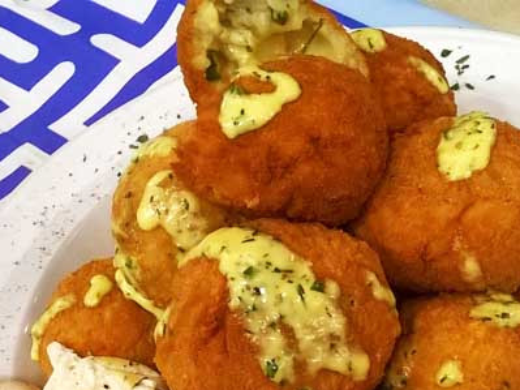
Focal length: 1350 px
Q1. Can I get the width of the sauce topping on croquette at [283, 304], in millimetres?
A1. 23 mm.

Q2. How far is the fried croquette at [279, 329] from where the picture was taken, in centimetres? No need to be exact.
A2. 35 cm.

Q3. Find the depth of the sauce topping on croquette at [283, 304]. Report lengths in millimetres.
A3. 350 mm.

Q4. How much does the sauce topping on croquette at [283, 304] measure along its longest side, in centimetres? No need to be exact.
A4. 5 cm.

